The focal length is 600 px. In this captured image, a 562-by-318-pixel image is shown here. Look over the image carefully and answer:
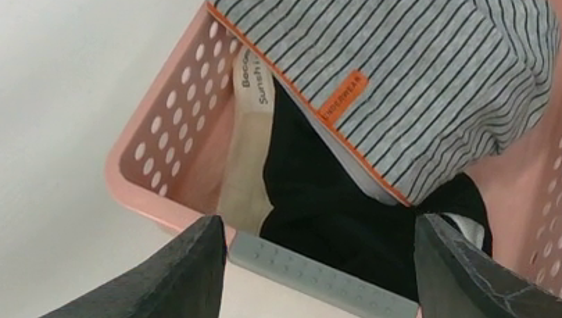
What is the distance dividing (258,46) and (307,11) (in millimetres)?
29

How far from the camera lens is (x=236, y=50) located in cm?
34.0

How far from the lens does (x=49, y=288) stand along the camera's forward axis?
1.051 ft

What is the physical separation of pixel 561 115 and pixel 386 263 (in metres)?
0.169

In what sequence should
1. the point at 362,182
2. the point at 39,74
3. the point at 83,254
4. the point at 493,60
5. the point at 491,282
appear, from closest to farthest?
the point at 491,282 → the point at 493,60 → the point at 362,182 → the point at 83,254 → the point at 39,74

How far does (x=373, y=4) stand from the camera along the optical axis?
278mm

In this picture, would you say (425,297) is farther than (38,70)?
No

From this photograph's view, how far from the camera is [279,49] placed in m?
0.288

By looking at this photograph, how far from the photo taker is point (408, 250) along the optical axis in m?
0.275

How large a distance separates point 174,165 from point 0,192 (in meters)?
0.103

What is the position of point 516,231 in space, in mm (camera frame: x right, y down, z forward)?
(133, 41, 329)

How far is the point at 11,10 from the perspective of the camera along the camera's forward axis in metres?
0.397

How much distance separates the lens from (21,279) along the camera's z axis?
1.058 feet

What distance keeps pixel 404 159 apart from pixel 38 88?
0.229 m

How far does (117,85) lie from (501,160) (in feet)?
0.778

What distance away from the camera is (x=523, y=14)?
0.931ft

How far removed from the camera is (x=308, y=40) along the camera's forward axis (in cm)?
28.4

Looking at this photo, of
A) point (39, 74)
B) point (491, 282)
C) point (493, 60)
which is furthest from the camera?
point (39, 74)

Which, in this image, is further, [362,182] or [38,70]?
[38,70]

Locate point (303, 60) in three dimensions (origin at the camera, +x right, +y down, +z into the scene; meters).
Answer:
(0.011, -0.047, 0.287)

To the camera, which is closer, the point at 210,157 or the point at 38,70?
the point at 210,157

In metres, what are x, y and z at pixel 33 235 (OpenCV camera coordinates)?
(-0.132, 0.041, 0.333)

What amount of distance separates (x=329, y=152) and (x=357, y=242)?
4.8cm
